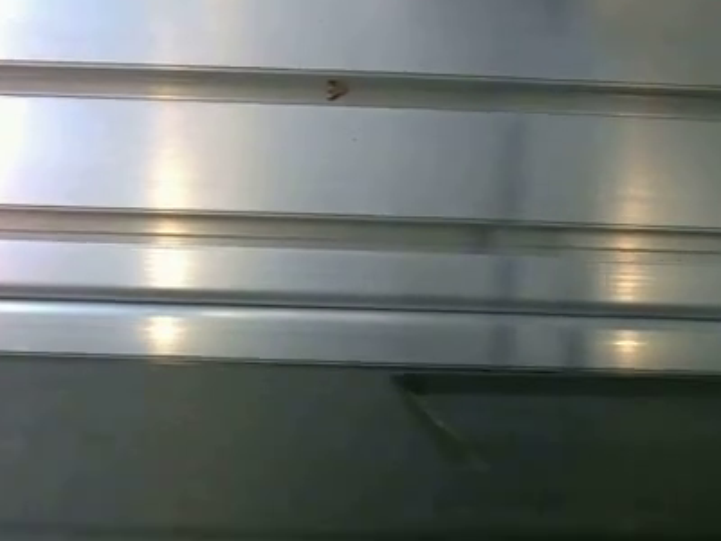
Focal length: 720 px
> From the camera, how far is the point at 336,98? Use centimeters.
Around 20.7 cm.
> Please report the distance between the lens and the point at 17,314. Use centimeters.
Somewhere near 20.7 cm.
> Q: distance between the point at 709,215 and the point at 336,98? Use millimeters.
roughly 113 mm
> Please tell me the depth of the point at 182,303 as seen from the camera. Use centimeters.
I'd estimate 20.8 cm.
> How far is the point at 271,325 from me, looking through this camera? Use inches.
8.2 in from the camera.
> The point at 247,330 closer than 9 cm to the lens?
nope
